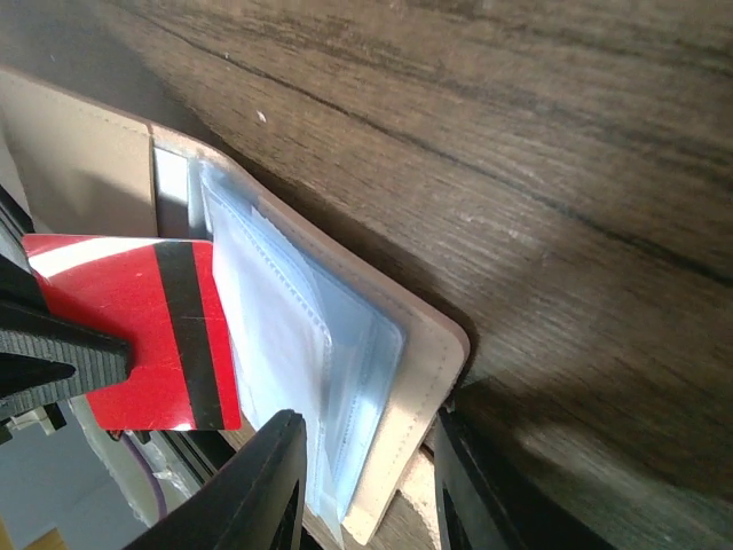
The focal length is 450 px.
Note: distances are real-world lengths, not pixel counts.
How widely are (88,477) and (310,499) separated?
12.750ft

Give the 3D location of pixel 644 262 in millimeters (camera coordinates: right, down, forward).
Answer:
(36, -2, 57)

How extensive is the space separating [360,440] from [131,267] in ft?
0.269

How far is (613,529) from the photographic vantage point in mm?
77

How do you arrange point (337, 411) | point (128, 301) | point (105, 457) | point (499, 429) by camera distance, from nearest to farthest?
point (499, 429)
point (337, 411)
point (128, 301)
point (105, 457)

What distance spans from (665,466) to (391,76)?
0.242 ft

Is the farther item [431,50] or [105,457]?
[105,457]

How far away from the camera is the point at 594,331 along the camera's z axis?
0.066 m

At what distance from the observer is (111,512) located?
306.1 cm

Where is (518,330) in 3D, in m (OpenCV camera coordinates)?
(0.026, 0.009, 0.075)

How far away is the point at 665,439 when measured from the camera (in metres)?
0.065

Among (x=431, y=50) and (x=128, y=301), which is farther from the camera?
(x=128, y=301)

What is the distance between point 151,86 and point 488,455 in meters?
0.131

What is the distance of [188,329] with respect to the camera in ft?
0.470

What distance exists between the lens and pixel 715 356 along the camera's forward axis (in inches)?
2.20

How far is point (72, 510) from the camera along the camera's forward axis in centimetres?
305.3

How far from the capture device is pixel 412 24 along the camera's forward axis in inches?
2.61
